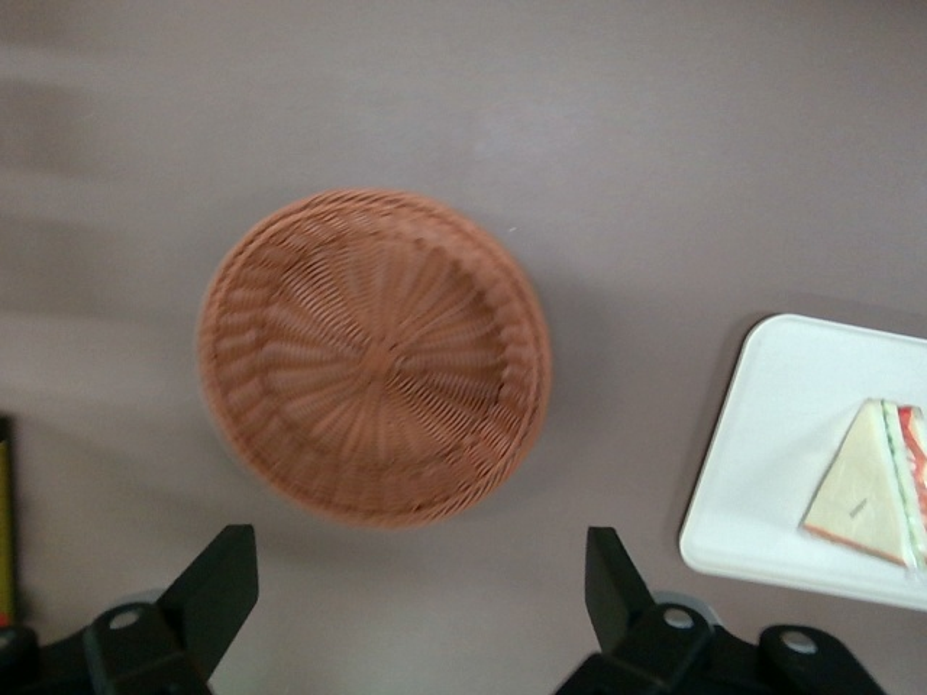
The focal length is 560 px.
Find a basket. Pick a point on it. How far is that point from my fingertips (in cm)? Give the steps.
Where the fingertips would meet: pixel (425, 535), depth ~ 16.3 cm
Basket: pixel (374, 348), depth ~ 50.9 cm
Forward = object depth - fingertip depth = 50.9 - 16.3 = 34.6 cm
Right of the fingertips ~ -7.2 cm
Down from the fingertips ~ -5.9 cm
Total distance = sqrt(forward**2 + right**2 + down**2) = sqrt(34.6**2 + (-7.2)**2 + (-5.9)**2) = 35.8 cm
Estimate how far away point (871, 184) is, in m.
0.466
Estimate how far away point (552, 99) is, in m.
0.456
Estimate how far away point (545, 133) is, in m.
0.463
